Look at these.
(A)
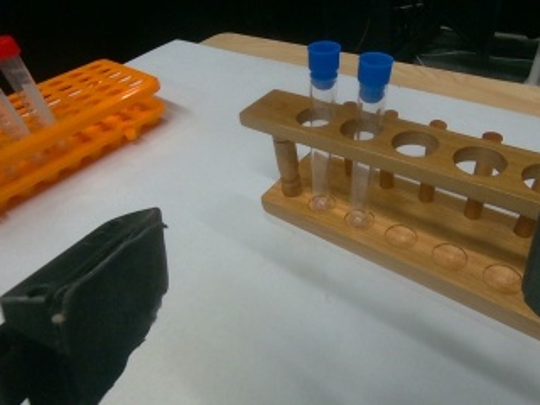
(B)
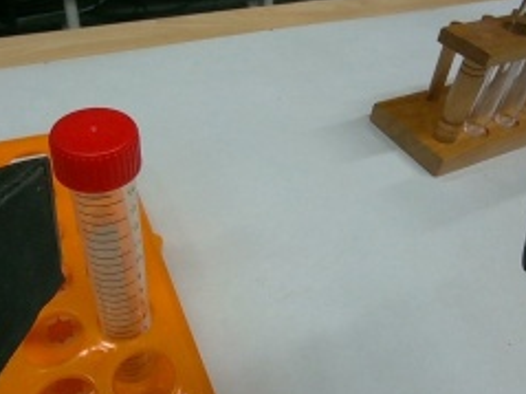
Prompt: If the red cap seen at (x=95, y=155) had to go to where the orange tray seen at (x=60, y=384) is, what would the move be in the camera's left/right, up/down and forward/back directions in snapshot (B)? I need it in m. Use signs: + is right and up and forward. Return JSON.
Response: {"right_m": -0.021, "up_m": -0.067, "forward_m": 0.032}

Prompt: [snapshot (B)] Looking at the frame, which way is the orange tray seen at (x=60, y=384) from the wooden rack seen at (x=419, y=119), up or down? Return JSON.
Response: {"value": "down"}

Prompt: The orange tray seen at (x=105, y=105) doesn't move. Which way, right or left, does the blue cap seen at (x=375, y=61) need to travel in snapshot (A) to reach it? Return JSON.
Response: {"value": "left"}

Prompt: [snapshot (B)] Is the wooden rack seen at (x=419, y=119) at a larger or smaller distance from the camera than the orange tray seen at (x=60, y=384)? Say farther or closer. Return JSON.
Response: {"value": "farther"}

